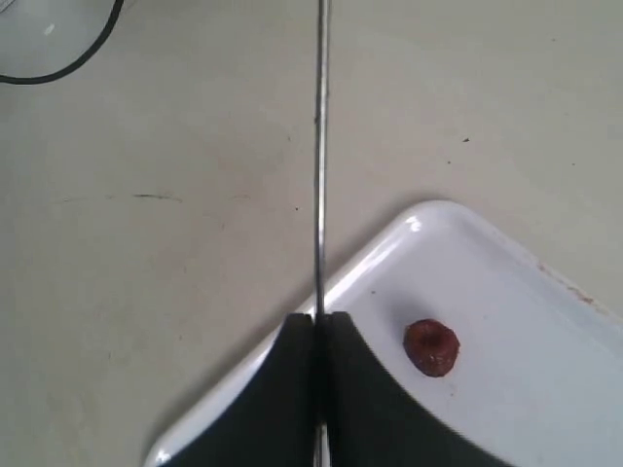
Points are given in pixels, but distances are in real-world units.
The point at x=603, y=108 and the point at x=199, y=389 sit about 31.3 cm from each other.
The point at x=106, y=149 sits 52.8 cm from the camera.
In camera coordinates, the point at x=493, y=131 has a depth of 32.5 cm.
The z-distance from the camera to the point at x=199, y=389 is 31.9 cm.
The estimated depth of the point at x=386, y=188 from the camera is 33.8 cm.
